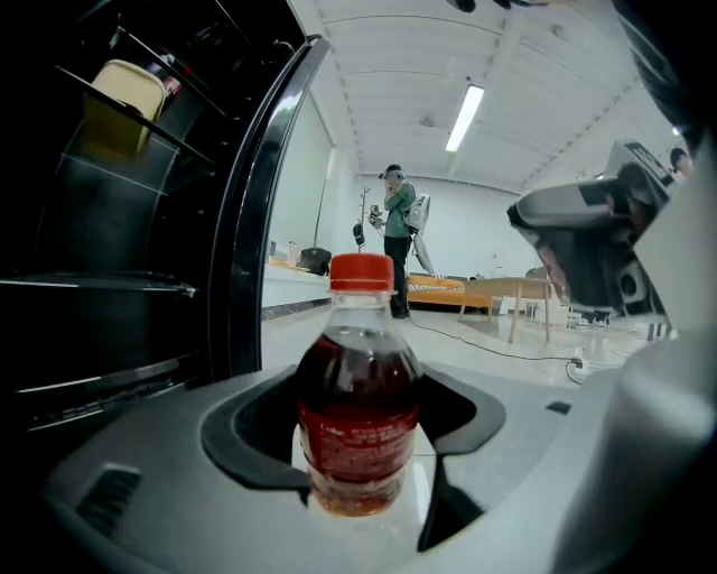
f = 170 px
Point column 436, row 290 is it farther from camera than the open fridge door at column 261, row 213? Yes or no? yes
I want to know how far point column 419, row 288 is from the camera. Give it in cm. 249 cm
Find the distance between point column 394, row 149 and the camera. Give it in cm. 264 cm
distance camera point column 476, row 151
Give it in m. 2.24 m
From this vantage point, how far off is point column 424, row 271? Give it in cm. 309 cm
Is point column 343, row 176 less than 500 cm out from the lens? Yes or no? yes
